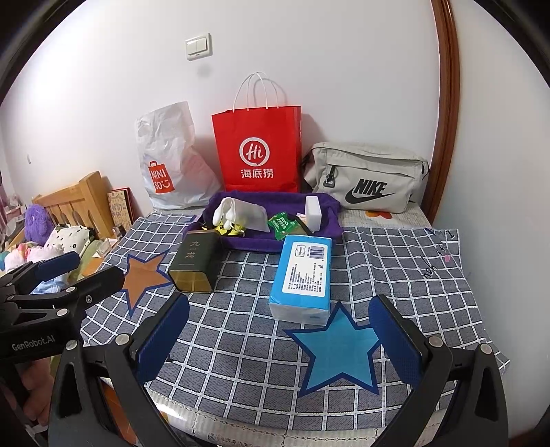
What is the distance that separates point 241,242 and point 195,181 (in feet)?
0.877

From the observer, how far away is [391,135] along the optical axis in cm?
57.0

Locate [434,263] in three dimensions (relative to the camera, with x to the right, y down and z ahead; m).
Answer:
(0.365, 0.068, 0.397)

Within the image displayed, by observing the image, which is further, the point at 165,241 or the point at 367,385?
the point at 165,241

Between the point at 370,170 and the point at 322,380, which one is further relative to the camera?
the point at 370,170

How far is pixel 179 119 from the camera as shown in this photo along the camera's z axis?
454 mm

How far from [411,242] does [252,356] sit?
0.448 metres

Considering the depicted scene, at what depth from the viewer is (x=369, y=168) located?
0.521m

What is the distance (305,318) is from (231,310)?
13.2 centimetres

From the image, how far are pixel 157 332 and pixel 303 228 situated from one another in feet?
1.368

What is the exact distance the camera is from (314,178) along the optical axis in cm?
59.5

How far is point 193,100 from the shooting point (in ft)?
1.855

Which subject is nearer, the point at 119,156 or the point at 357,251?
the point at 357,251

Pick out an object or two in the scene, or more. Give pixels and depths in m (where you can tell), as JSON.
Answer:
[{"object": "purple tray", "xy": [247, 240], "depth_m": 0.444}, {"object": "counter", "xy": [240, 344], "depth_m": 0.295}, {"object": "dark tin", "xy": [194, 263], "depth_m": 0.355}, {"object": "varnished wooden headboard", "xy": [75, 199]}, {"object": "grey woven cloth pouch", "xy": [367, 178], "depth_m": 0.525}, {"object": "crinkled glossy white plastic bag", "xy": [172, 154], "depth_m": 0.493}]

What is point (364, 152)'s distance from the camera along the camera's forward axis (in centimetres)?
51.7

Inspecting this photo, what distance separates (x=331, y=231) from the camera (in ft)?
1.541

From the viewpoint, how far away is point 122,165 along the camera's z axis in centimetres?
73.3

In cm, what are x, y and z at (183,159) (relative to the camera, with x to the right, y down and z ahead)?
(-26.1, -20.4, 51.1)
